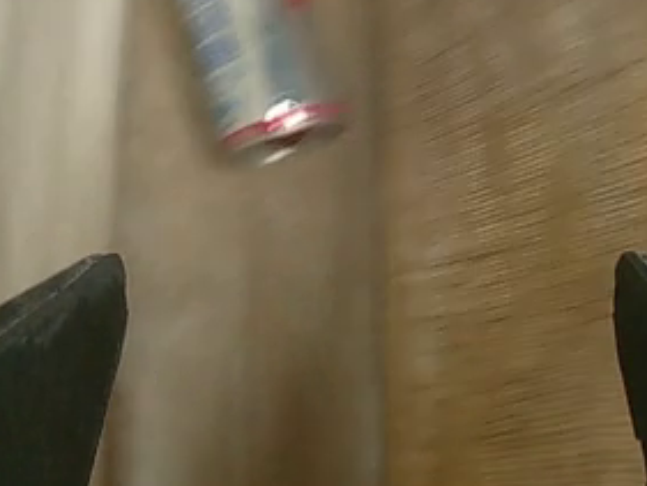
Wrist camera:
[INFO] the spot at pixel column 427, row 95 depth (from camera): 37.3 cm
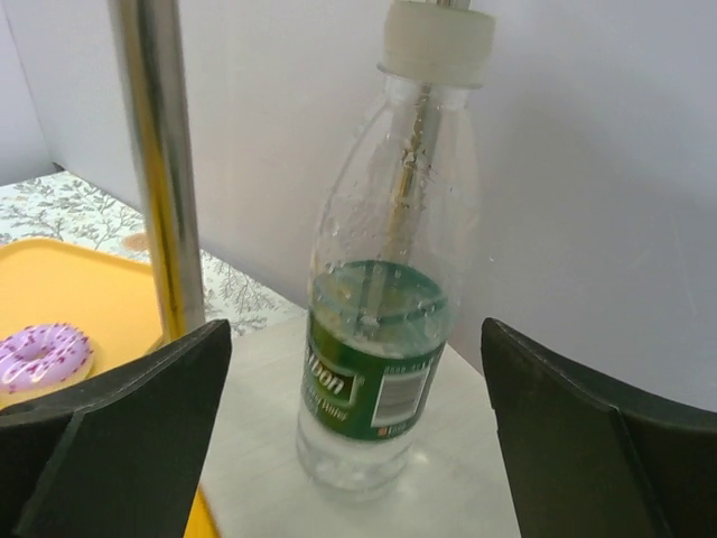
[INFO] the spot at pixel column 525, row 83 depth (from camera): 28.6 cm
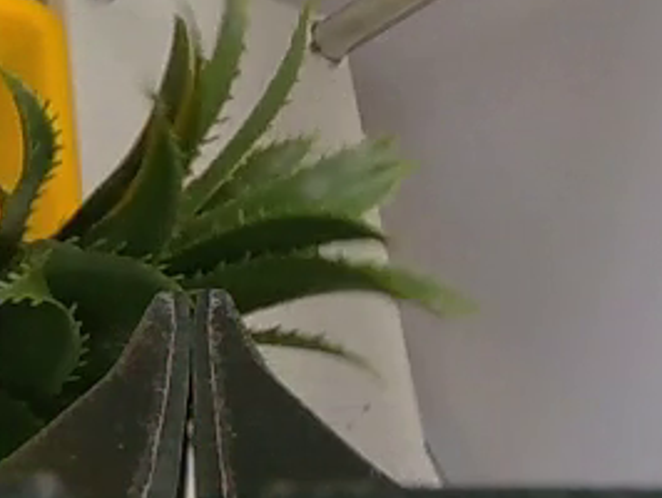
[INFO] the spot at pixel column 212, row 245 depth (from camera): 16.8 cm
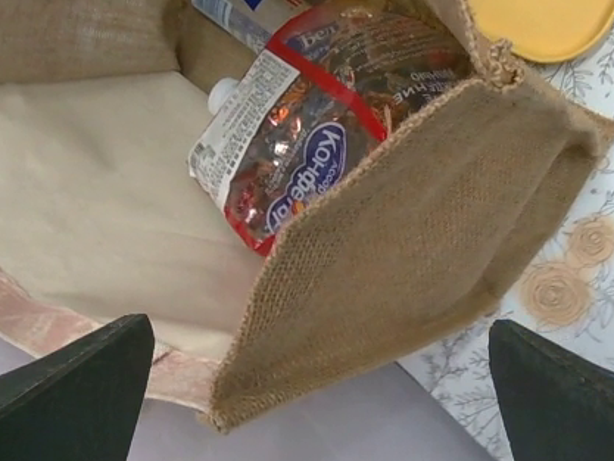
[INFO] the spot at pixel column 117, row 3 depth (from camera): 40.8 cm
